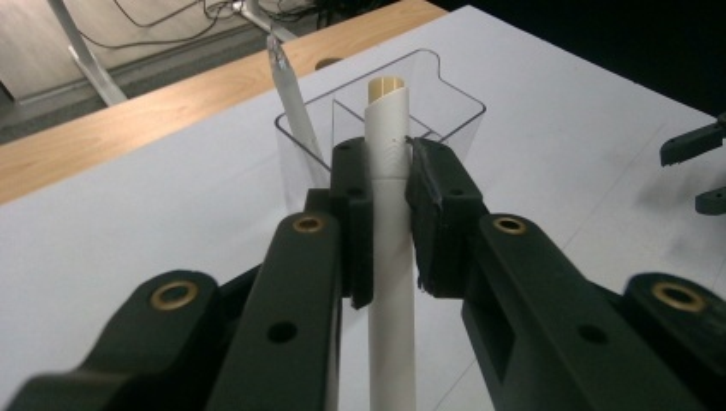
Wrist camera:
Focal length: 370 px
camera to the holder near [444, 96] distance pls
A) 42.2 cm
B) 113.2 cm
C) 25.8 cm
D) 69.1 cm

C) 25.8 cm

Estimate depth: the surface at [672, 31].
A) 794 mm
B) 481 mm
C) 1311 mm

A) 794 mm

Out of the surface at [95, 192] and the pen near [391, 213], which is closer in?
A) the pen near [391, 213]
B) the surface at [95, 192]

A) the pen near [391, 213]

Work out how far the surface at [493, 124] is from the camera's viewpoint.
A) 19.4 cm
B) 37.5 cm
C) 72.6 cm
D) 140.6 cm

B) 37.5 cm

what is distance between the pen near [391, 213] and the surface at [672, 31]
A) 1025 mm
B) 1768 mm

A) 1025 mm

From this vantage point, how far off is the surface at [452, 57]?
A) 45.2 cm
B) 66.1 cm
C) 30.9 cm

A) 45.2 cm

